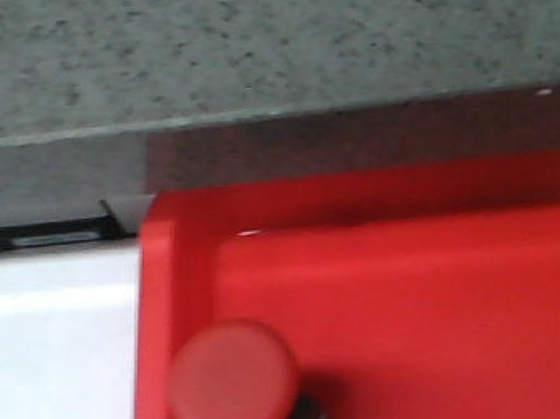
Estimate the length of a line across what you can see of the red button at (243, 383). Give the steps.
Physical size ≈ 3.9 cm
Endpoints: (169, 383), (299, 383)
Size in pixels = 299 - 169 = 130 px
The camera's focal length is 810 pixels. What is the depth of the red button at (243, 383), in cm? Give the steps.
Depth = focal length * physical size / size in pixels = 810 * 3.9 / 130 = 24.3 cm
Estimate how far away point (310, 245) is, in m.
0.332
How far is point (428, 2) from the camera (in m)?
0.253
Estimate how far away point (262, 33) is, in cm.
26.0
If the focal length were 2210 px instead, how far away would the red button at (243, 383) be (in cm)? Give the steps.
Depth = focal length * physical size / size in pixels = 2210 * 3.9 / 130 = 66.3 cm
